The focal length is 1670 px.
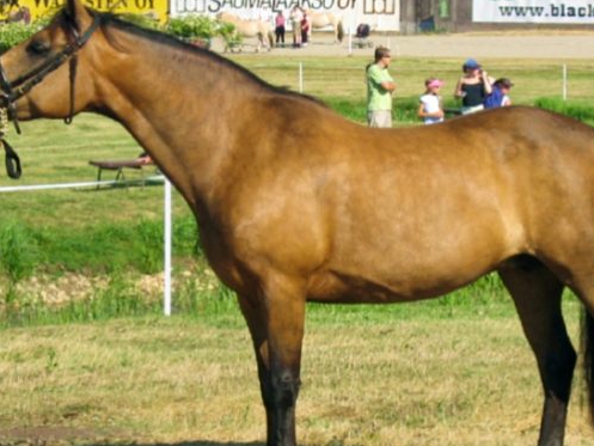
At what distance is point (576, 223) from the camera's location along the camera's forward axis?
8214 millimetres

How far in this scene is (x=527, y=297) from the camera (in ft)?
28.9

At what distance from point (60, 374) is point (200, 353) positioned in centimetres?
122

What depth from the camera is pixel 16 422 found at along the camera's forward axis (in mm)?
10156

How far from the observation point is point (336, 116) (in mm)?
8356

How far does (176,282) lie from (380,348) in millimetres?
5072

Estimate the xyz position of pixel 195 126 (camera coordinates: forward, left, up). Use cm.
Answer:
(816, 49, 47)

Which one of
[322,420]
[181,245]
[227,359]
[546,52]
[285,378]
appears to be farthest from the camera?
[546,52]

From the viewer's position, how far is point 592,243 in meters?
8.24

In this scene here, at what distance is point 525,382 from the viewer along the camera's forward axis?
434 inches

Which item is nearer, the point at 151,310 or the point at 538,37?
the point at 151,310

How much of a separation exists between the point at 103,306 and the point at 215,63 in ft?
25.3

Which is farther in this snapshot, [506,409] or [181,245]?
[181,245]

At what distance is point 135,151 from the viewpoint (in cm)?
2717

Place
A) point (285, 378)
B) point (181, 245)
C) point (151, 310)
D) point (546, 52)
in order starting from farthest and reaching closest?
1. point (546, 52)
2. point (181, 245)
3. point (151, 310)
4. point (285, 378)

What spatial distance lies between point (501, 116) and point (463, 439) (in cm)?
205

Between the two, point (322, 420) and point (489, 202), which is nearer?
point (489, 202)

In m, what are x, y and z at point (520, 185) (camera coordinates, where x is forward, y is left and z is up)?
(8.23, -1.10, 0.18)

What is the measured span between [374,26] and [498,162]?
52607mm

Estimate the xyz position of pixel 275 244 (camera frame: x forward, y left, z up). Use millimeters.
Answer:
(7861, 101, -101)

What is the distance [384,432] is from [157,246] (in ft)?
30.0

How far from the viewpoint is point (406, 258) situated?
26.6 ft

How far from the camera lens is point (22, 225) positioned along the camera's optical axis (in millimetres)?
18615
